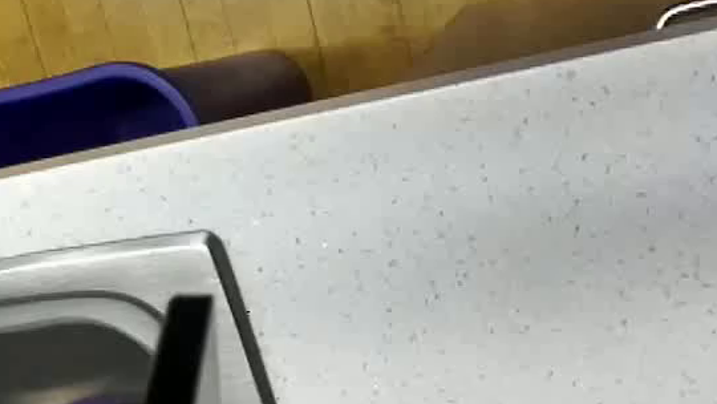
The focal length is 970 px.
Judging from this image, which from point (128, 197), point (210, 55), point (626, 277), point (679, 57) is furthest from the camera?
point (210, 55)

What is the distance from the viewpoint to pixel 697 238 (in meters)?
0.413

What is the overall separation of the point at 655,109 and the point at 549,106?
0.136 ft

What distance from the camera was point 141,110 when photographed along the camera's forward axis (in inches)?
35.25

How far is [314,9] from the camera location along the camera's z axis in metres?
1.297

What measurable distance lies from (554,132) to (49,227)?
0.243 meters

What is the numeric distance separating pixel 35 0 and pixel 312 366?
107.2 centimetres

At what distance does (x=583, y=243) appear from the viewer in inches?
16.66

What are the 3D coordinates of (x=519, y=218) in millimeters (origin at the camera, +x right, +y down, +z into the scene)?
(69, 7, 426)

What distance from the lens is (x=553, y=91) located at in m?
0.408

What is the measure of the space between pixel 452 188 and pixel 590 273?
0.069 meters

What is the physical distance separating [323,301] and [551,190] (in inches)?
4.55

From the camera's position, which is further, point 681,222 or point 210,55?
point 210,55

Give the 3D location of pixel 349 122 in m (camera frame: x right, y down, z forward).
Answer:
(-0.004, -0.034, 0.428)

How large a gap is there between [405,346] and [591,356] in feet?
0.270

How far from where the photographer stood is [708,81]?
396mm

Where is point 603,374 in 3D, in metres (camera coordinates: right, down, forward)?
(0.108, 0.076, 0.438)

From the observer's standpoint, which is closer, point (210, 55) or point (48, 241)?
point (48, 241)

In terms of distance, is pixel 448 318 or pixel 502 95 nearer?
pixel 502 95

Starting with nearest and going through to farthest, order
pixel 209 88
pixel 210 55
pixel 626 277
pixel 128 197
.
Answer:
pixel 626 277 → pixel 128 197 → pixel 209 88 → pixel 210 55

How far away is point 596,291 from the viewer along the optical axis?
0.428m

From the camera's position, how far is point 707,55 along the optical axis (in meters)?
0.393

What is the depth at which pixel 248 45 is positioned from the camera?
1.329 meters
